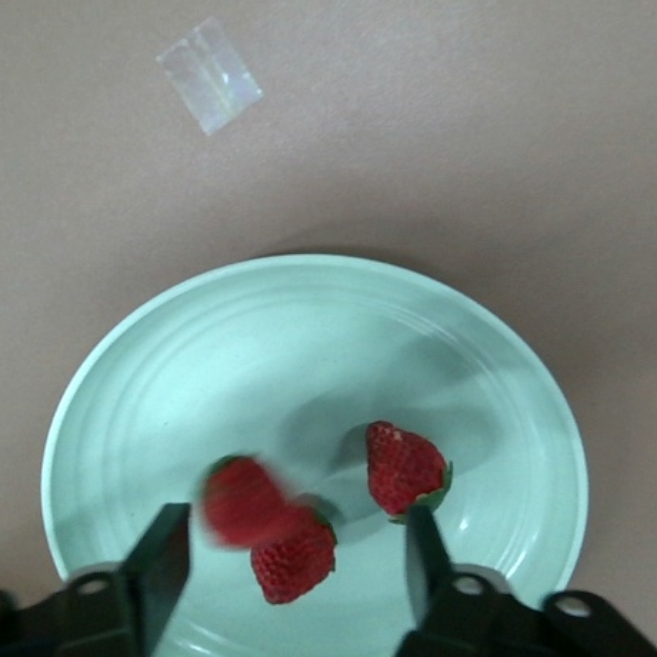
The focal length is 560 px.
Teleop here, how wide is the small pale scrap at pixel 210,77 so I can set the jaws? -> 2.3 centimeters
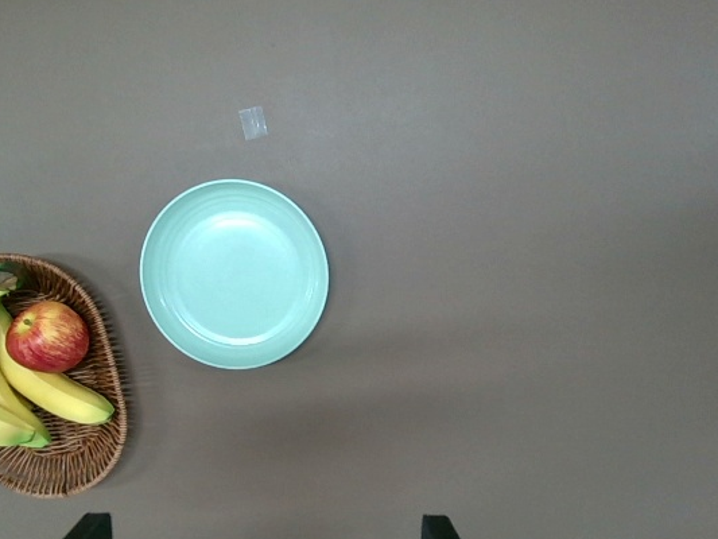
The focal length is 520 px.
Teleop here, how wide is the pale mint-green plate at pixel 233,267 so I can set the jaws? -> 19.7 centimeters
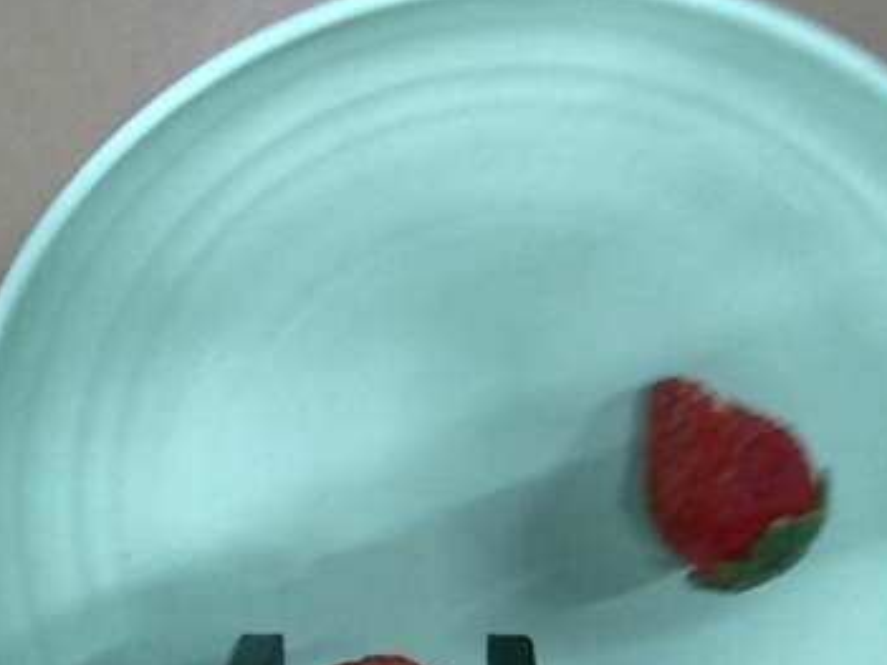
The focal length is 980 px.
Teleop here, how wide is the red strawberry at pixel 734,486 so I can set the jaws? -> 2.9 centimeters
